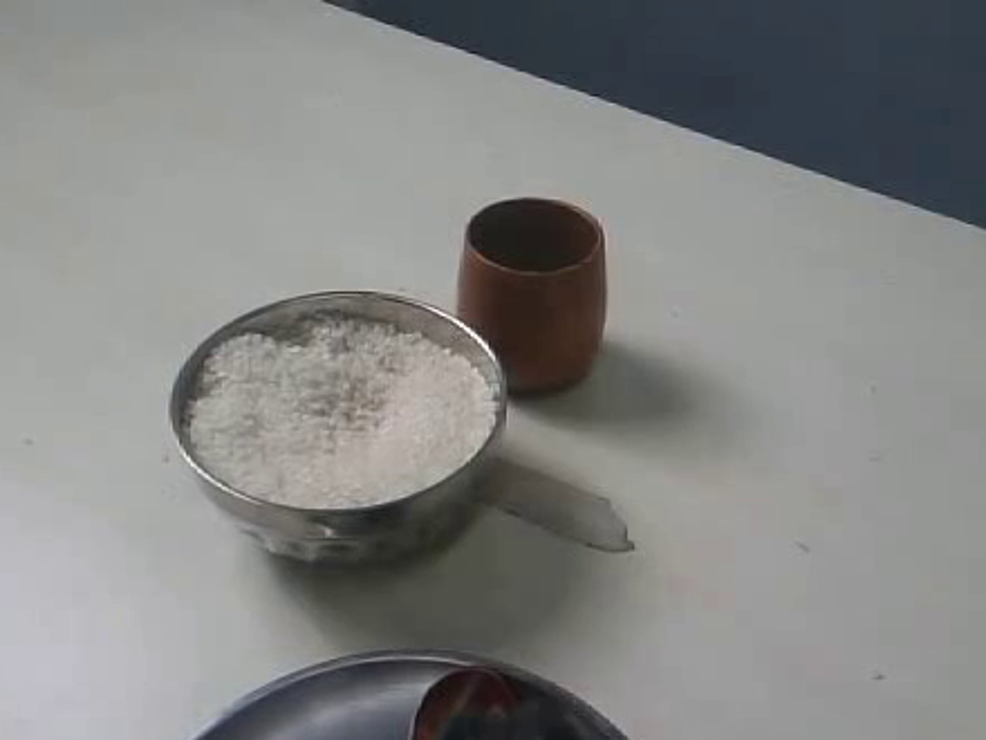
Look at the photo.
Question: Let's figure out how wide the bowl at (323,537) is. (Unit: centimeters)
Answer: Just about 13.3 centimeters.

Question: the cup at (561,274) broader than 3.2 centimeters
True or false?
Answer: True

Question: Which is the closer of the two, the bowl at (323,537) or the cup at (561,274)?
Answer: The bowl is closest.

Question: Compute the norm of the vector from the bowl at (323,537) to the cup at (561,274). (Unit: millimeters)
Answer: About 167 millimeters apart.

